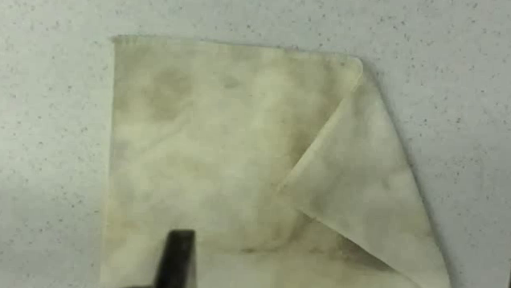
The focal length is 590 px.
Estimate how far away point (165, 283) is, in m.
0.128
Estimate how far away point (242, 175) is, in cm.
42.9
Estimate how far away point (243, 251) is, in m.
0.444
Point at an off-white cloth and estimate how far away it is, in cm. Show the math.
Pixel: (257, 159)
Edge pixels: (107, 203), (429, 222)
Apparent span = √((429 - 107)² + (222 - 203)²) = 323 px
Actual span ≈ 24.0 cm
Distance from the camera = focal length × actual span / apparent span = 590 × 24.0 / 323 = 43.8 cm
